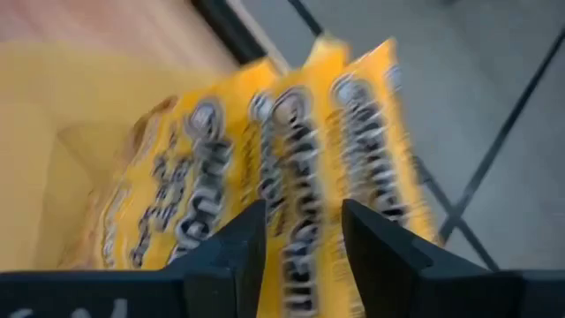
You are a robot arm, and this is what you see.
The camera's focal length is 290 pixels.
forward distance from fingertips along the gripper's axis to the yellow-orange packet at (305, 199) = 0.006m.
